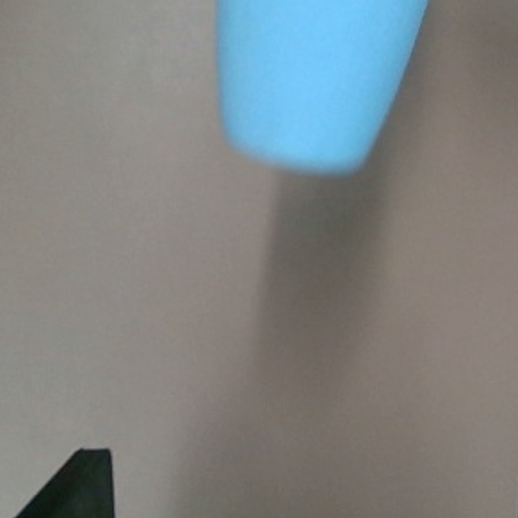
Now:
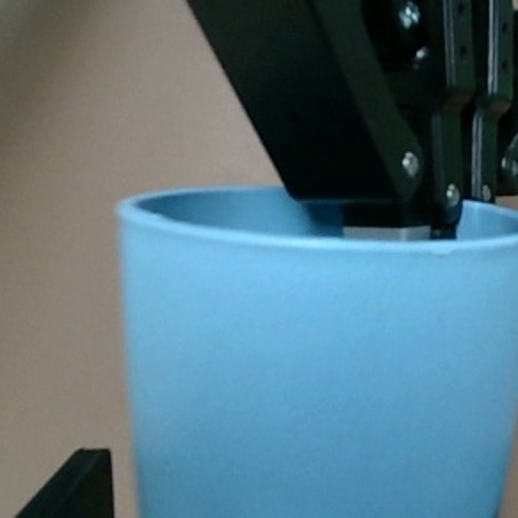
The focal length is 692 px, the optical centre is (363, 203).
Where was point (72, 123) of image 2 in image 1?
out of view
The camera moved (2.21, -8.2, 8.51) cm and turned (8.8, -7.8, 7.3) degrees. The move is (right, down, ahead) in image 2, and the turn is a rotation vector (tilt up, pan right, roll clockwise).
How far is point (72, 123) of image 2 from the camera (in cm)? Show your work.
In image 1: out of view, so can't triangulate
Depth ~ 60.3 cm
